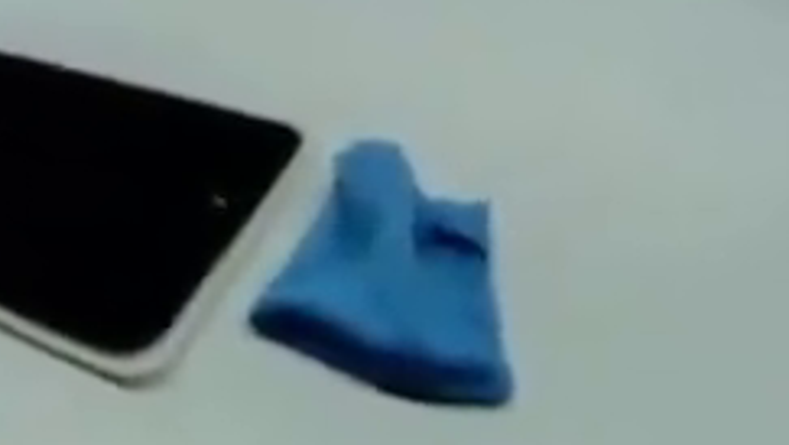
Tell me if the blue cleaning cloth would slide into a 100 mm opening without touching the sides.
Yes.
